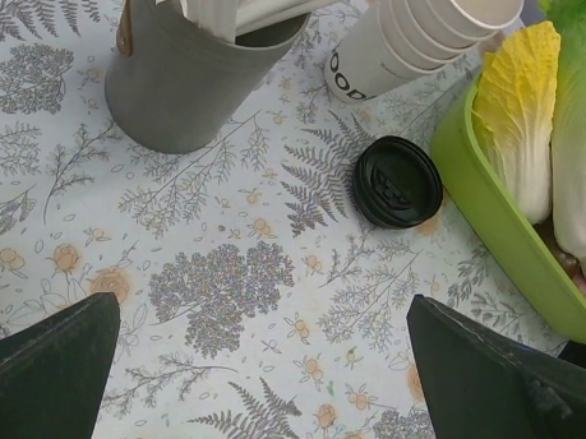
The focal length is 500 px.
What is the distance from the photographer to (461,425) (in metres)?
0.111

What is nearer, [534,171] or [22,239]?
[22,239]

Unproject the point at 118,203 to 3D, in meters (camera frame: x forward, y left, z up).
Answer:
(0.390, 0.138, 0.013)

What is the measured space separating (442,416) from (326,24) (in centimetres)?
50.1

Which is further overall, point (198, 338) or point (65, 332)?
point (198, 338)

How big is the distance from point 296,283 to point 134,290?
0.471ft

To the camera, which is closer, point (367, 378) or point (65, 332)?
point (65, 332)

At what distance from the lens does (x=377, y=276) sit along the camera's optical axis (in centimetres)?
49.4

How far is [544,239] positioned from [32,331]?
542 millimetres

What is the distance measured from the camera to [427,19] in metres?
0.401

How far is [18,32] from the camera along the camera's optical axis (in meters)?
0.389

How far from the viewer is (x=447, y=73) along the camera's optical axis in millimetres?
630

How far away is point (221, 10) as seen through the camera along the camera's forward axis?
0.256m

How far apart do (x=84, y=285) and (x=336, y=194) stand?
249 mm

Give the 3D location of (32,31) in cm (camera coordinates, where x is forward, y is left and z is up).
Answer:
(39.4, 20.8, 15.0)

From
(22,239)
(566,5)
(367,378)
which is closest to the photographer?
(22,239)

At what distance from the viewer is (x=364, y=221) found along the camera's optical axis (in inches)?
19.89

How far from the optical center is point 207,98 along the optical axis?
1.144ft

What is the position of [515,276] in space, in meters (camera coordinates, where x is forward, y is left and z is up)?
(0.564, -0.247, -0.064)

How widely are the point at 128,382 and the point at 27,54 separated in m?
0.266

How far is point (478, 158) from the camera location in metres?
0.492

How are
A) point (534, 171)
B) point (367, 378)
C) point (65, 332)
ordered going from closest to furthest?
1. point (65, 332)
2. point (367, 378)
3. point (534, 171)

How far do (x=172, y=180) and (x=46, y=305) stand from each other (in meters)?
0.141
